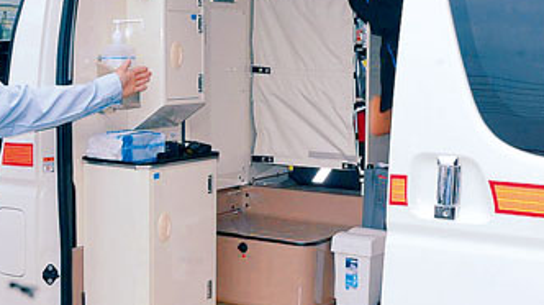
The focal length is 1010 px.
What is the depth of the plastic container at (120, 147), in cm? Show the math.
Edge pixels: (86, 147), (165, 147)
Actual size ≈ 28.9 cm
Size in pixels = 165 − 86 = 79 px
Depth = focal length × actual size / size in pixels = 1010 × 28.9 / 79 = 369.5 cm
